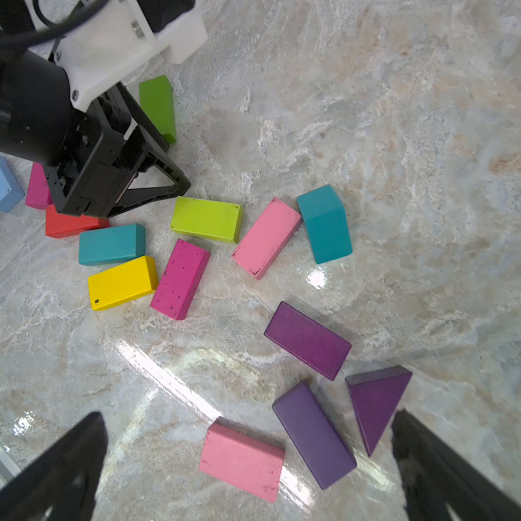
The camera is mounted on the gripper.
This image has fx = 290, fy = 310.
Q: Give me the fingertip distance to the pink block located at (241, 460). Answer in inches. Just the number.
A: 5.8
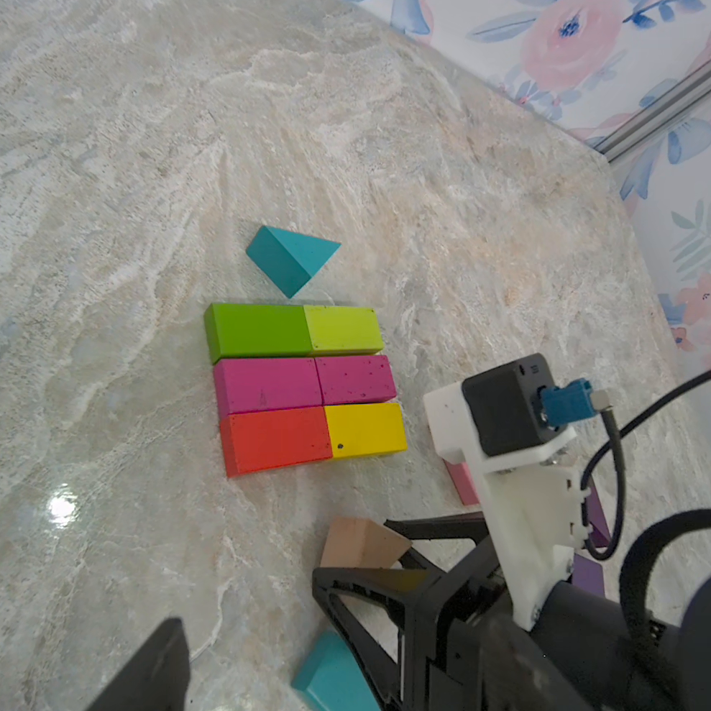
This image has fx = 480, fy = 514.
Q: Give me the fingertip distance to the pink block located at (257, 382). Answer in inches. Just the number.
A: 7.2
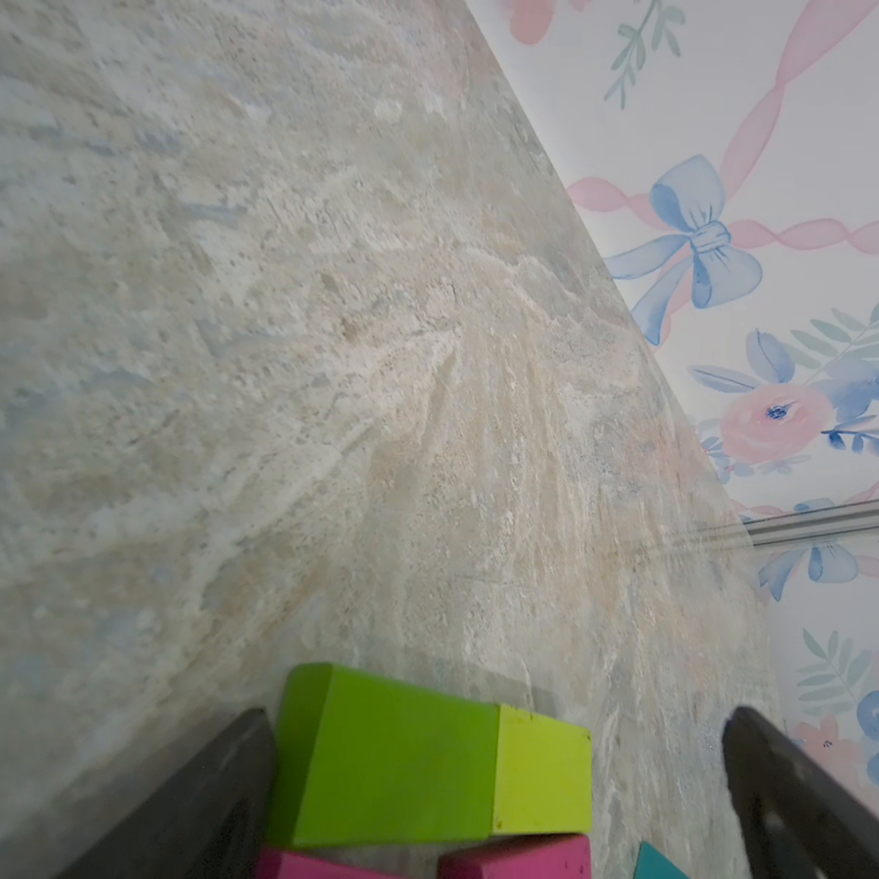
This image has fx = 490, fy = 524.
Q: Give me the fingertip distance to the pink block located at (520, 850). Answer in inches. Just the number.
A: 2.8
